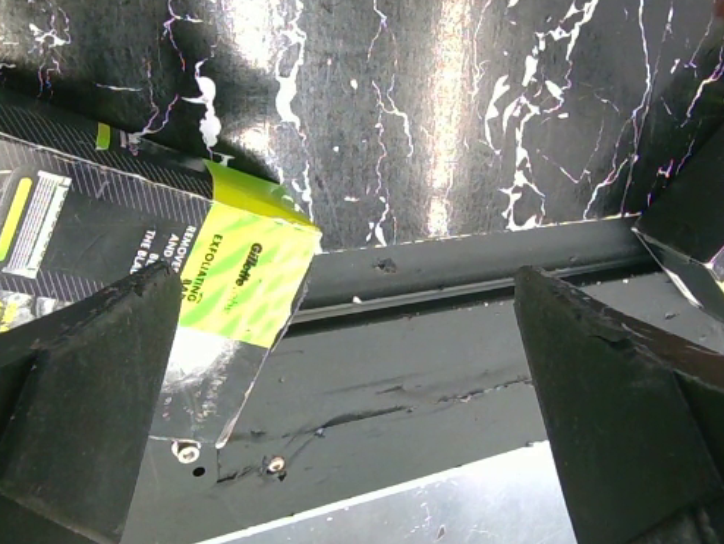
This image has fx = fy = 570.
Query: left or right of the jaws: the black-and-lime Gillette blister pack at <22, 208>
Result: left
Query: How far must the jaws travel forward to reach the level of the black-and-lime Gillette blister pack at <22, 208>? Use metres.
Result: 0.026
